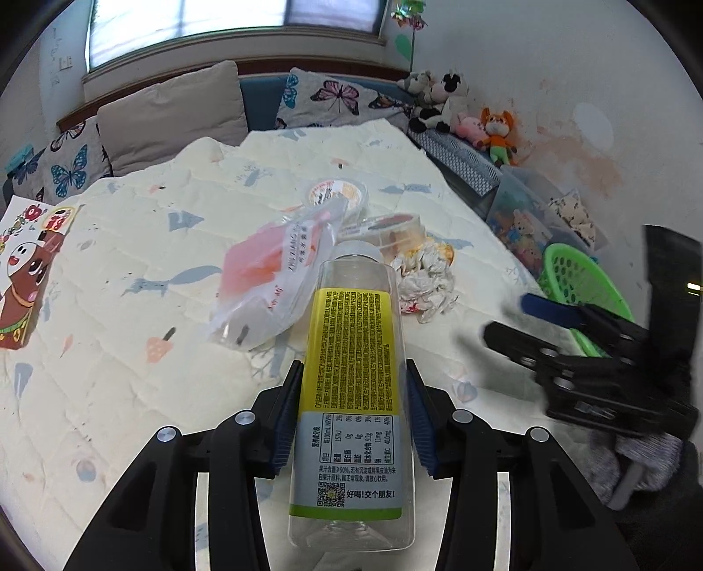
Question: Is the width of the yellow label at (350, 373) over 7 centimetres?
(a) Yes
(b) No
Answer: b

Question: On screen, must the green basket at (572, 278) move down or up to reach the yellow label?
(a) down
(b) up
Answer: a

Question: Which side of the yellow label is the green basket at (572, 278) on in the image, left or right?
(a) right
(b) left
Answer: a

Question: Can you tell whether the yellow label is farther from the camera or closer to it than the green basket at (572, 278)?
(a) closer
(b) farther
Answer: a

